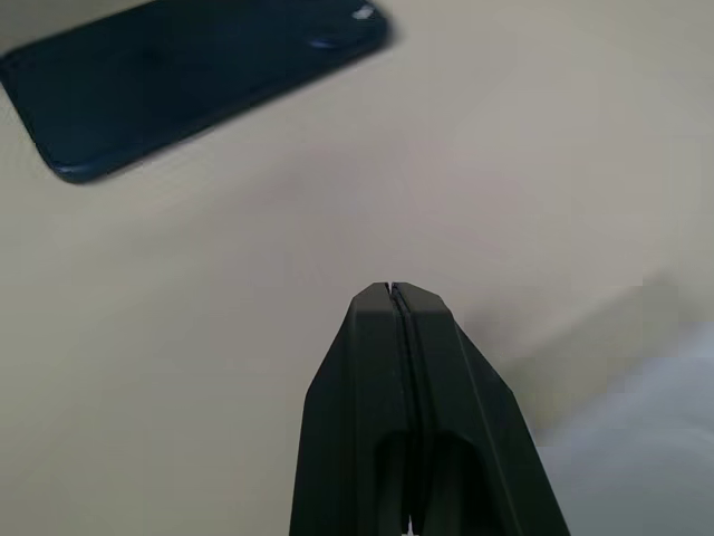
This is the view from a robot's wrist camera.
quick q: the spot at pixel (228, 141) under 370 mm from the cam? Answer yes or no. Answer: Yes
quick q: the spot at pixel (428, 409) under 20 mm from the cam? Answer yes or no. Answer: No
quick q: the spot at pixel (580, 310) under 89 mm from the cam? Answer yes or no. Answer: No
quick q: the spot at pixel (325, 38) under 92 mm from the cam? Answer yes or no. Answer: No
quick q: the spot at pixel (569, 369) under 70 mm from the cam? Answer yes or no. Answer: No
